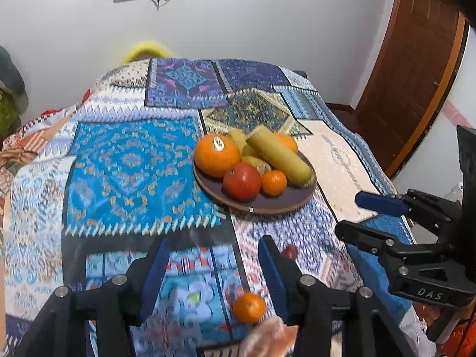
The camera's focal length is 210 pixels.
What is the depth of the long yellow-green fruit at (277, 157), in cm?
28.6
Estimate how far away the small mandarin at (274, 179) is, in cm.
29.1
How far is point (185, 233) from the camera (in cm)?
24.5
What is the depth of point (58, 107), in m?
1.042
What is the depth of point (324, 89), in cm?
158.9
